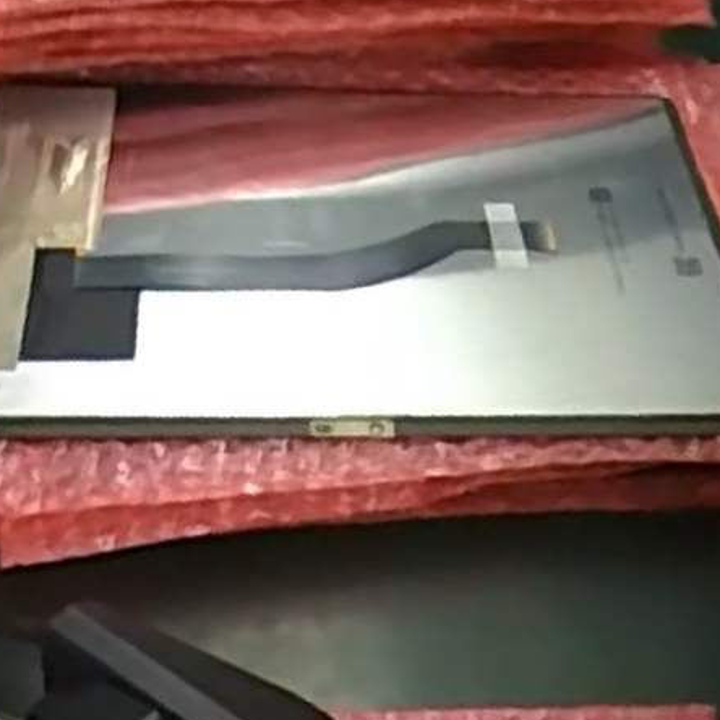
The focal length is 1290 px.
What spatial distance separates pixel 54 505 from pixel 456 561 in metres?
0.123

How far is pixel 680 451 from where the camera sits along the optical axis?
0.378 meters

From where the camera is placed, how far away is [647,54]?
500mm

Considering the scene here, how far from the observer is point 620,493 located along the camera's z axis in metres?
0.403

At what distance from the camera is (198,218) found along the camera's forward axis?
487 millimetres

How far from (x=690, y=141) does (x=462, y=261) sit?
11.5 centimetres

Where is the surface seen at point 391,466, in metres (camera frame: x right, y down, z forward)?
(0.009, 0.030, 0.369)

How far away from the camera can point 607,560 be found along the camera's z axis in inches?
15.91

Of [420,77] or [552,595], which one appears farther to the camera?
[420,77]

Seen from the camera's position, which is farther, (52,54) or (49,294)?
(52,54)

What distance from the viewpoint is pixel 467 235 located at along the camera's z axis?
0.430 meters

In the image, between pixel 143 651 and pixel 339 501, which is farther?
pixel 339 501

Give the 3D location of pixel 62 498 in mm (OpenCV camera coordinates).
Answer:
(-80, 37, 354)

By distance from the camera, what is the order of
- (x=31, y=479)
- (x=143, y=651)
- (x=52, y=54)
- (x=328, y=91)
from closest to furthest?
(x=143, y=651) → (x=31, y=479) → (x=52, y=54) → (x=328, y=91)

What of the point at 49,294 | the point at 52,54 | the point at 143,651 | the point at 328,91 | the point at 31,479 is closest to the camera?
the point at 143,651

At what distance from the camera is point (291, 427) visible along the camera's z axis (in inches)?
14.57

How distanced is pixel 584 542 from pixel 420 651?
0.199ft

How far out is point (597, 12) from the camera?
476mm

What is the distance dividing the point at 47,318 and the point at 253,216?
12.2 centimetres

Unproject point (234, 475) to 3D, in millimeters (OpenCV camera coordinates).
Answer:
(-35, 31, 360)

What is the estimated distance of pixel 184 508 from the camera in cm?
36.1

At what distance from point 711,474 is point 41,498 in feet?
0.657

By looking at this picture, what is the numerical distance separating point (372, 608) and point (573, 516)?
68 millimetres
